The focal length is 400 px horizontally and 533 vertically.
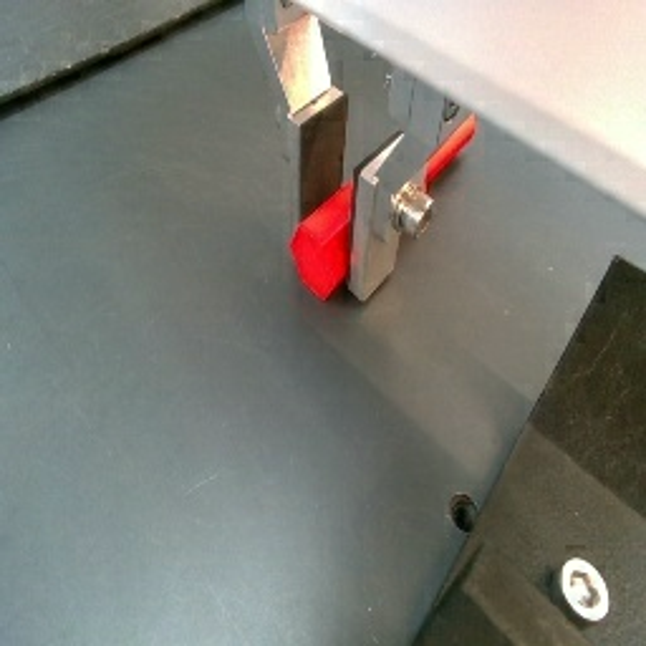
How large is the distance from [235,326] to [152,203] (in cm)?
7.1

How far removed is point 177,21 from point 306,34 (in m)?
0.190

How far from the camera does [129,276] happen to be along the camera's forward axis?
154 millimetres

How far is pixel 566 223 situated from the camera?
0.536ft

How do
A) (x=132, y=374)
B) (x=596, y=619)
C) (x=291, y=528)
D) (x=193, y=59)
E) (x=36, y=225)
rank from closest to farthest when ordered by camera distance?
(x=596, y=619) → (x=291, y=528) → (x=132, y=374) → (x=36, y=225) → (x=193, y=59)

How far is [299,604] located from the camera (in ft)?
0.315

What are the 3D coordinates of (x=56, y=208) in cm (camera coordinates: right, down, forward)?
(-11.6, -4.0, 17.6)

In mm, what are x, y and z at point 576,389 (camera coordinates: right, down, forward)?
(70, 13, 104)

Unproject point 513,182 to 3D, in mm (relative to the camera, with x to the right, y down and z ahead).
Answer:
(90, -48, 177)

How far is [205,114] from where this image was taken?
0.213m

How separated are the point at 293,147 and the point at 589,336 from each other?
0.099 meters

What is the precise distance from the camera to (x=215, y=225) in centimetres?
16.7

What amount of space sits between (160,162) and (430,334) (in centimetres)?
14.2

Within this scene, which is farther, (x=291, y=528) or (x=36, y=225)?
(x=36, y=225)

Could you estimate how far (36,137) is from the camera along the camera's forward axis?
20.6 centimetres

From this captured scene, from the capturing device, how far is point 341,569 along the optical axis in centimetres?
10.0

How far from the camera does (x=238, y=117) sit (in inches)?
8.32

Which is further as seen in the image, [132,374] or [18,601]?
[132,374]

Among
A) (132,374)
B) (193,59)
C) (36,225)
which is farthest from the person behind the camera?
(193,59)

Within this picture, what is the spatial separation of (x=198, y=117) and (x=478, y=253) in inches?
6.04

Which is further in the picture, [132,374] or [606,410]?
[132,374]

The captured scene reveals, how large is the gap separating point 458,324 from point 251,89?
0.524 feet

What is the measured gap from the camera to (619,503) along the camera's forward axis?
0.325 feet
